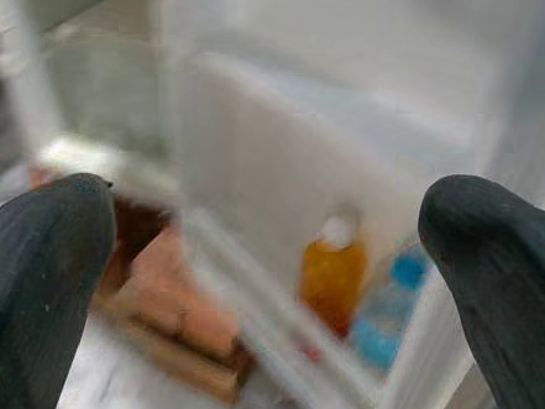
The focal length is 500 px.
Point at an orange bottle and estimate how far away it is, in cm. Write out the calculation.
Pixel: (334, 274)
Edges: (303, 260), (364, 281)
Span in the image = √((364 − 303)² + (281 − 260)²) = 65 px
Actual span ≈ 6.6 cm
Distance = focal length × actual span / span in the image = 500 × 6.6 / 65 = 50.8 cm
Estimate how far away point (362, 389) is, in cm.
49.0
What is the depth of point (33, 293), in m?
0.07
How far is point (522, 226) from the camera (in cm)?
7.4
